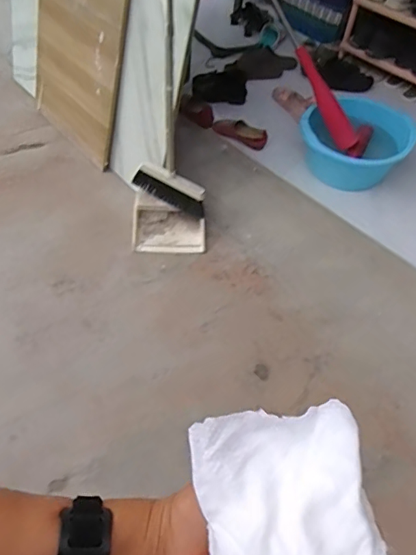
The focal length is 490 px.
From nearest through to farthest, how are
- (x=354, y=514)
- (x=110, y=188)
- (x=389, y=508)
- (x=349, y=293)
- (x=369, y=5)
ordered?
(x=354, y=514)
(x=389, y=508)
(x=349, y=293)
(x=110, y=188)
(x=369, y=5)

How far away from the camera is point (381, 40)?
2.20 metres

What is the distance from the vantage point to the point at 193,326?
1588mm

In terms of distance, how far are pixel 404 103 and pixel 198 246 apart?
1264 millimetres

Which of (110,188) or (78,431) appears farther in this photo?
(110,188)

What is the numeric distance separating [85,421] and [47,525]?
1130 mm

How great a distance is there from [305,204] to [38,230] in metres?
0.99

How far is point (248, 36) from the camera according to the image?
2.44 metres

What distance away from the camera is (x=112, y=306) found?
5.329 ft

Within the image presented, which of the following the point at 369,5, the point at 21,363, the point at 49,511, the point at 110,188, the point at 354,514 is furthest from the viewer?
the point at 369,5

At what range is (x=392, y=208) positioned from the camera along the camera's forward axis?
1.91 meters

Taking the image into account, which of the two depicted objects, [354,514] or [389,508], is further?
[389,508]

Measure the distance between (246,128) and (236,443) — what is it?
1.78 meters

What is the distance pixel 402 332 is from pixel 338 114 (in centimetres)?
79.9

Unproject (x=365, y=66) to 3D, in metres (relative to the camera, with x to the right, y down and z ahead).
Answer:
(0.739, -0.993, 2.289)

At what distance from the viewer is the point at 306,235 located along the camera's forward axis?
5.919 ft

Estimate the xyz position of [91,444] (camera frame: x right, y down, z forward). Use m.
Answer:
(-0.328, 0.465, 1.391)

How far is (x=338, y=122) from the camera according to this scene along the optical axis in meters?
1.80

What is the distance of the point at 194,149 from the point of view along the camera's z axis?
1.96m

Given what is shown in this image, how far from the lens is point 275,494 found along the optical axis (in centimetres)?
33.4

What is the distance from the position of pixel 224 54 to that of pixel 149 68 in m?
0.83

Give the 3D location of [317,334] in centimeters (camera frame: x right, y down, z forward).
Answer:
(35.0, 17.9, 161.2)
